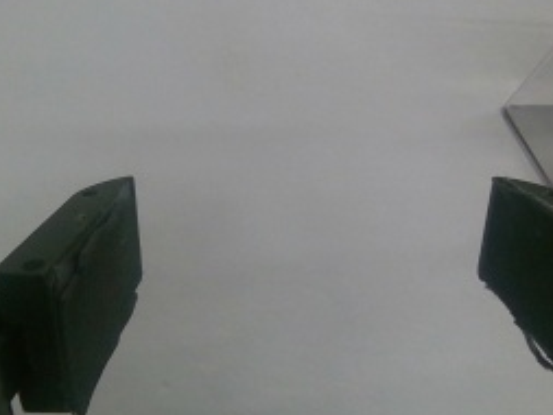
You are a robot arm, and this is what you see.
Okay, the spot at pixel (422, 313) versus the spot at pixel (289, 9): which one's closer to the camera?
Answer: The spot at pixel (422, 313), by the look of it.
The spot at pixel (440, 167) is how far from the camera?
Answer: I'd estimate 8.4 inches.
Which is nearer to the camera, would you say: the spot at pixel (272, 99) or the spot at pixel (385, 278)?
Answer: The spot at pixel (385, 278), I think.
Need depth of the spot at pixel (42, 70) from the camera.
Answer: Roughly 7.6 inches.
What's the depth to the spot at pixel (66, 175)?
Answer: Estimated at 6.6 inches.
Distance of the spot at pixel (42, 70) relative to the spot at pixel (272, 99)?
Answer: Roughly 3.8 inches.
